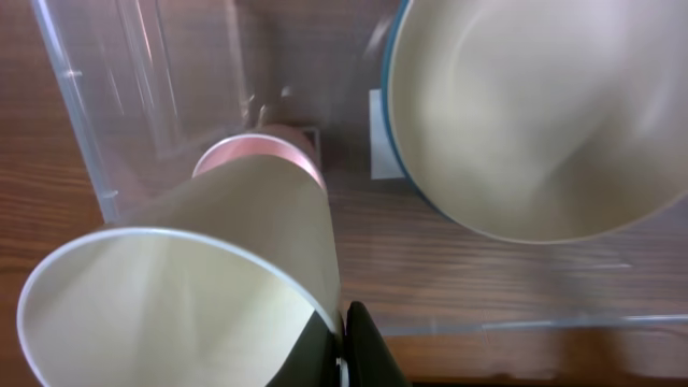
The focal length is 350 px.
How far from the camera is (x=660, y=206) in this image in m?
0.210

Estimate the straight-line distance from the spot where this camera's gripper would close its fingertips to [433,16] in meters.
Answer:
0.186

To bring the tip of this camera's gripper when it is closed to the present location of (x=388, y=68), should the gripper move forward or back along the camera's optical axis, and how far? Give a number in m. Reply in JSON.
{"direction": "forward", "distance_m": 0.102}

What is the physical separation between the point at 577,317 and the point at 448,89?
283 millimetres

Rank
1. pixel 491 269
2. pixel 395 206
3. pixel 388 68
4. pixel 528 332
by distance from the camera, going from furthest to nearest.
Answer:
pixel 528 332 → pixel 491 269 → pixel 395 206 → pixel 388 68

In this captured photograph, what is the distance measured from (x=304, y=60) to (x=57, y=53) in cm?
18.3

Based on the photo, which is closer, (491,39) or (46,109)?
(491,39)

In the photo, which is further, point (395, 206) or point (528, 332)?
point (528, 332)

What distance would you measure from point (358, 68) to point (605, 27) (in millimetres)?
161

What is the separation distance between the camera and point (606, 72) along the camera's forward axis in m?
0.229

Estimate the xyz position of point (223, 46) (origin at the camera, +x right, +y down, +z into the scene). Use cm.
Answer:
(-8.9, -10.8, 25.4)

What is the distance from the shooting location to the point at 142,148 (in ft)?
0.927

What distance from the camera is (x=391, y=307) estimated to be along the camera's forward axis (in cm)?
34.7

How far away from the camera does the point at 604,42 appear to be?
222 mm

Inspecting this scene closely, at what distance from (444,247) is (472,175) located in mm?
91

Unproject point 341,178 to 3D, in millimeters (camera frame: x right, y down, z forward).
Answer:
(-3, -13, 294)

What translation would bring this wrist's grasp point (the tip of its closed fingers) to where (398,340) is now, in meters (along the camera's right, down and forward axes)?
(0.057, 0.118, 0.267)

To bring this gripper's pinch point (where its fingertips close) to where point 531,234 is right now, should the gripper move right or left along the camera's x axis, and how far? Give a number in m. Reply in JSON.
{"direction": "right", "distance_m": 0.127}

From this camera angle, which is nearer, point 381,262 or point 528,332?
point 381,262

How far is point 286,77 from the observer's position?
263mm

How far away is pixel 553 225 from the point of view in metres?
0.236

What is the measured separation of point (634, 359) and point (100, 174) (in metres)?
0.565

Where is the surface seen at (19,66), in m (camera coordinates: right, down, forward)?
(-0.243, -0.096, 0.258)

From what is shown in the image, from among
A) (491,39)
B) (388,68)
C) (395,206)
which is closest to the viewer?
(388,68)

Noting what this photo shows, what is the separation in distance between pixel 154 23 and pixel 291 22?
9.9cm

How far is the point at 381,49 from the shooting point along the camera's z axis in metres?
0.256

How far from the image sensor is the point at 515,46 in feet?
0.761
